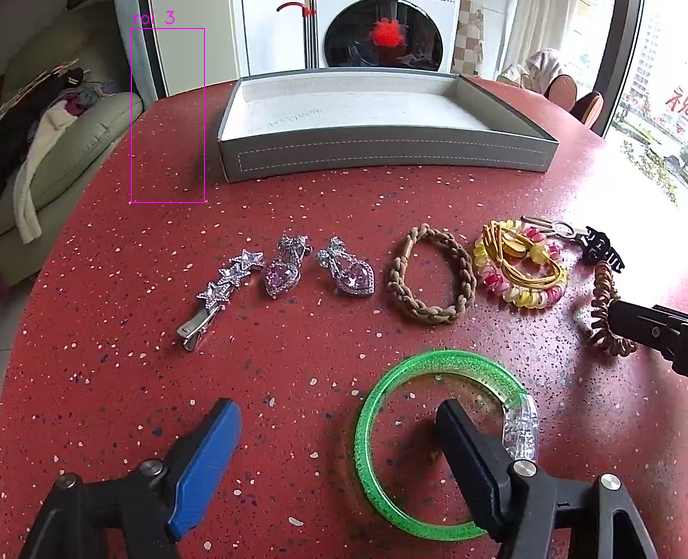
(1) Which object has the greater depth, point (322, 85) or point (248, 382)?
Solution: point (322, 85)
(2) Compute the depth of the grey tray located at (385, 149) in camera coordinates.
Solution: approximately 0.22 metres
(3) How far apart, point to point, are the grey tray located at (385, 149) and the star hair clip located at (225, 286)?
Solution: approximately 0.15 metres
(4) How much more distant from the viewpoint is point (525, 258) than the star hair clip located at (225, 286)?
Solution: approximately 0.03 metres
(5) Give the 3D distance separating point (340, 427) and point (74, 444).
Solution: approximately 0.13 metres
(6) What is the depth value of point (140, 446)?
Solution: approximately 0.10 metres
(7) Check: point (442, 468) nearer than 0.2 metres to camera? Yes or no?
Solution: yes
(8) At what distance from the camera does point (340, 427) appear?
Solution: approximately 0.11 metres
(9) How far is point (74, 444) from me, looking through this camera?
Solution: approximately 0.10 metres
